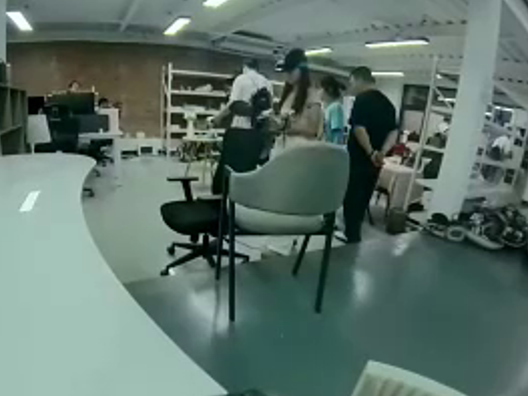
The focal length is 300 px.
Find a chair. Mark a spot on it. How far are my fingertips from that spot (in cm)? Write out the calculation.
Where the fingertips would meet: at (262, 381), depth ≈ 11.0 cm
Chair: at (284, 200), depth ≈ 107.0 cm
Forward = object depth - fingertip depth = 107.0 - 11.0 = 96.0 cm
Right of the fingertips ≈ 14.2 cm
Down from the fingertips ≈ -20.2 cm
Distance = sqrt(forward^2 + right^2 + down^2) = sqrt(96.0^2 + 14.2^2 + (-20.2)^2) = 99.1 cm
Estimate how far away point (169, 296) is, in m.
1.494
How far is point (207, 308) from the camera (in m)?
1.434
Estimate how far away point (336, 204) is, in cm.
114.6
